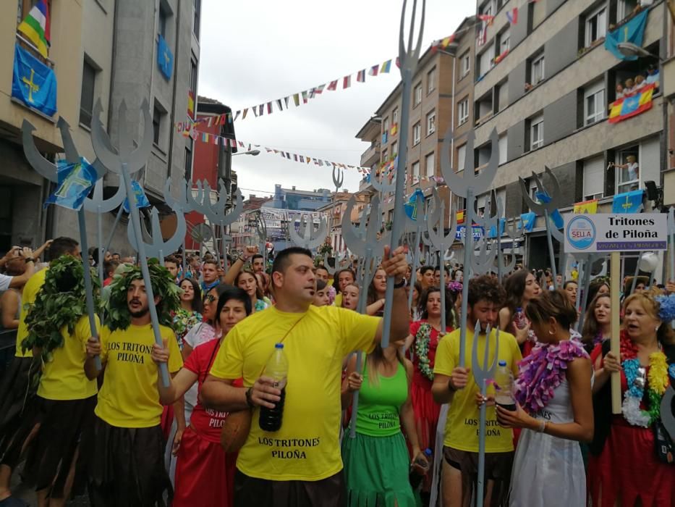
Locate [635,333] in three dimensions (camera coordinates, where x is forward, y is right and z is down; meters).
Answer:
(3.38, 1.89, 0.51)

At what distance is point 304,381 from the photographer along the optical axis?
8.30 ft

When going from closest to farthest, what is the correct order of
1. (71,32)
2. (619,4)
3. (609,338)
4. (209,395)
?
(209,395) < (609,338) < (71,32) < (619,4)

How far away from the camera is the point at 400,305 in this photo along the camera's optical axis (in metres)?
2.65

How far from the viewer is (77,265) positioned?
4.17 m

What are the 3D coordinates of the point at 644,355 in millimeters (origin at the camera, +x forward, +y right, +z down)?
(3365, 1938, 642)

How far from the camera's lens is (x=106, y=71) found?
1370 centimetres

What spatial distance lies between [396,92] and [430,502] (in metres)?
35.6

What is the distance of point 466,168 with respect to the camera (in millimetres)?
3250

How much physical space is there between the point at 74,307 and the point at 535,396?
10.7 feet

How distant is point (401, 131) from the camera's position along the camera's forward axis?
2312mm

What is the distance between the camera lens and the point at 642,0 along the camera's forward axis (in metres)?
15.2

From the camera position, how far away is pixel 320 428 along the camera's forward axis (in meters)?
2.54

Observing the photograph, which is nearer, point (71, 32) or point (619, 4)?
point (71, 32)

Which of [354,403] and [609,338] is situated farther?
[609,338]

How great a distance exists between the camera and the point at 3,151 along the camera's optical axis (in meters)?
9.92

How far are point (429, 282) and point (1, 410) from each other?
4.98 m

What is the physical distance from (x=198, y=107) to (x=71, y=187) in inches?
1191

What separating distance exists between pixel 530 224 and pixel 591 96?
495 centimetres

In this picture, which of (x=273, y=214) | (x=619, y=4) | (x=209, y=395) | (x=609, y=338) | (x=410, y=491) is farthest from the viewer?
(x=273, y=214)

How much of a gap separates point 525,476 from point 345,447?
1077 millimetres

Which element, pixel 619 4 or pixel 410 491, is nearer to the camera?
pixel 410 491

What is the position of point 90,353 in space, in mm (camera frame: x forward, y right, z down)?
(3562, -1655, 670)
